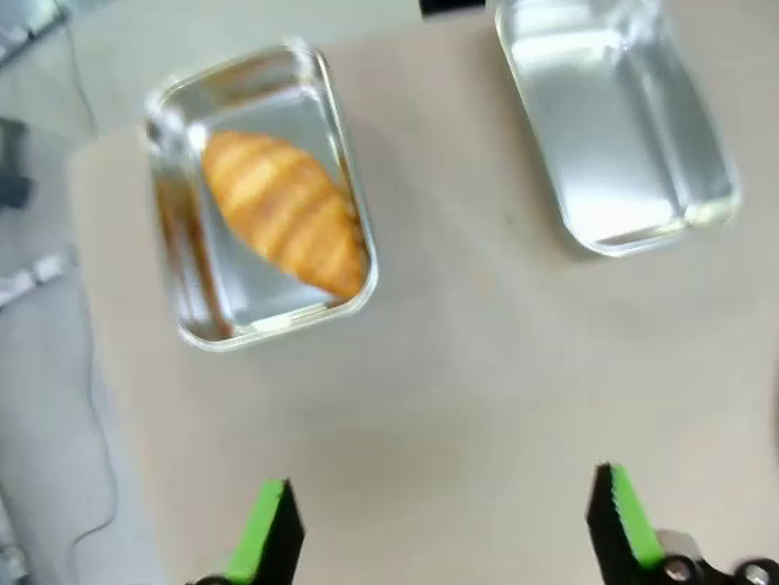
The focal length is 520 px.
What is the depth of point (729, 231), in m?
0.331
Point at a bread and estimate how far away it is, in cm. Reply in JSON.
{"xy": [285, 212], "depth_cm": 29.9}
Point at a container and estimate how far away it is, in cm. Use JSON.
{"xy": [246, 268], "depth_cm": 34.5}
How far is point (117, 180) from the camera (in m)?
0.348
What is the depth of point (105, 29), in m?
1.241
